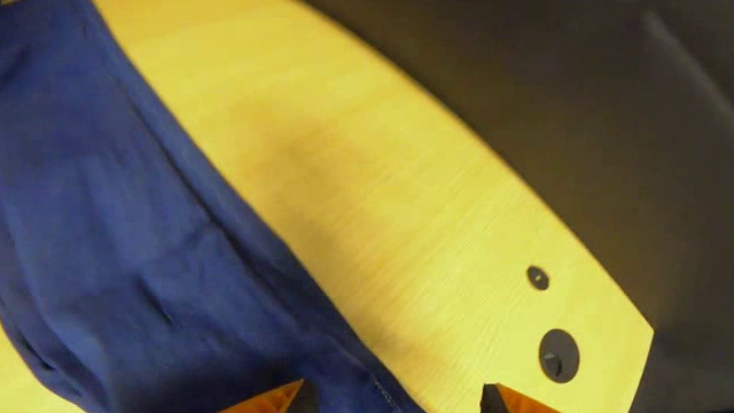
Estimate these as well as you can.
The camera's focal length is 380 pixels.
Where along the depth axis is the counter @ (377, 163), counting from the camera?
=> Depth: 30.9 cm.
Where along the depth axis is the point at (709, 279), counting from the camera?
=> Depth: 23.2 cm.
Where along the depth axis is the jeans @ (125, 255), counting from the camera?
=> Depth: 17.8 cm.
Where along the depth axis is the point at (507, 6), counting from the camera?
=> Depth: 23.1 cm.
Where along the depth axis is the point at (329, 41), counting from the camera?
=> Depth: 37.9 cm.
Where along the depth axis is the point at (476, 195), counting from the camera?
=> Depth: 32.7 cm.
